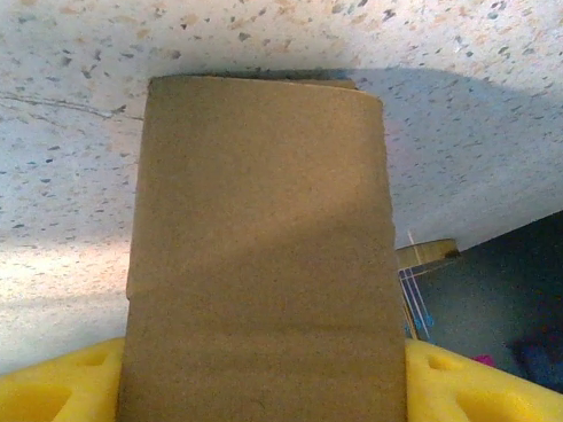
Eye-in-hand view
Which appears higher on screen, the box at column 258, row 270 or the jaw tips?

The box at column 258, row 270 is higher in the photo.

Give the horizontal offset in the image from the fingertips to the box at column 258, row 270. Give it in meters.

To line the gripper up with the box at column 258, row 270, it needs to move 0.001m left.

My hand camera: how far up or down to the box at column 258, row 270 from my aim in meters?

In the tool frame, the up-or-down offset from the tool line to the box at column 258, row 270 is 0.025m up.

